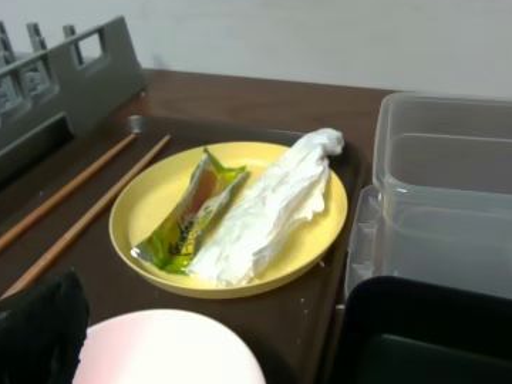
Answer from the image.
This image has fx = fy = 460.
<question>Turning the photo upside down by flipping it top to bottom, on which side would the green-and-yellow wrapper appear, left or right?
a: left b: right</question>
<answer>a: left</answer>
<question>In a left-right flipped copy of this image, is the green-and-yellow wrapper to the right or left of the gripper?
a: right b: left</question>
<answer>a: right</answer>
